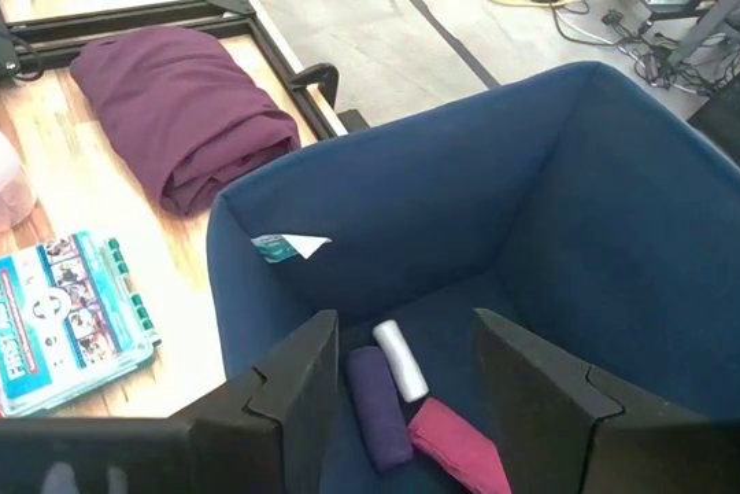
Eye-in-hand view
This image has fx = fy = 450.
If the image is given a quarter turn counterclockwise, would the white packet located at [291, 246] end up above or below the maroon roll located at [458, 442]? -> Below.
In the picture, is moving to the large navy-blue fabric bin located at [566, 179] from the centre a move towards or away from the left edge? -> Away from.
Zoomed in at the top of this image and scrolling down, which of the white packet located at [291, 246] or the small white cylinder located at [398, 360] comes into view first? -> The white packet.
To centre the large navy-blue fabric bin located at [566, 179] in view, should the wrist camera pan right or left? -> Right.
